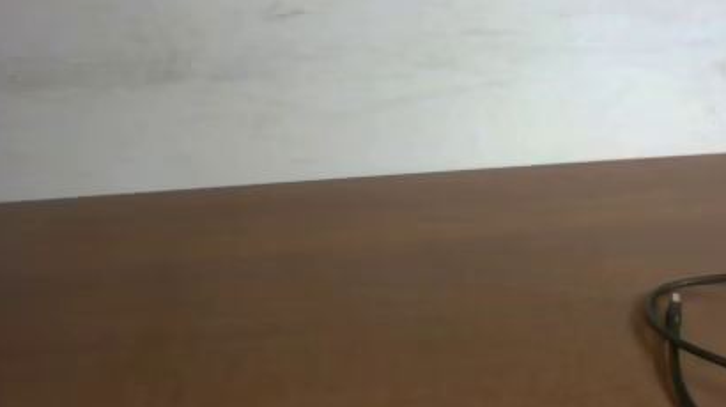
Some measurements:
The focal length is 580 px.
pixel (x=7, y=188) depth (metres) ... 0.65
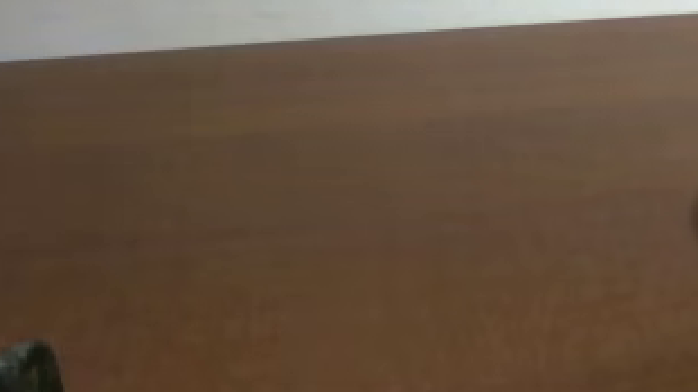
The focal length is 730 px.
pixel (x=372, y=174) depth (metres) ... 0.45
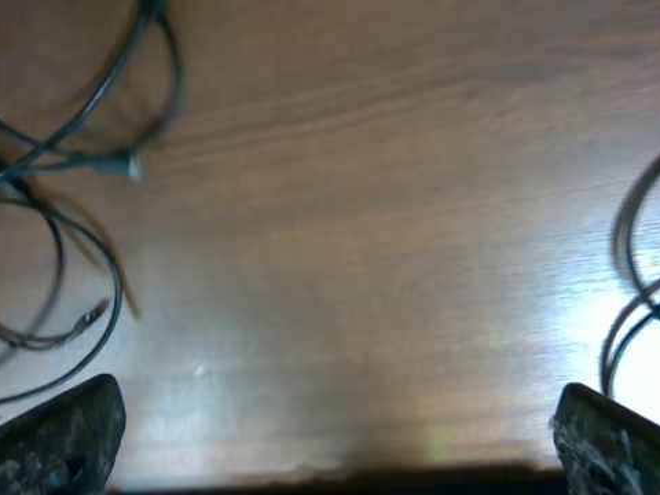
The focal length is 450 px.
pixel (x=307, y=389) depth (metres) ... 0.39
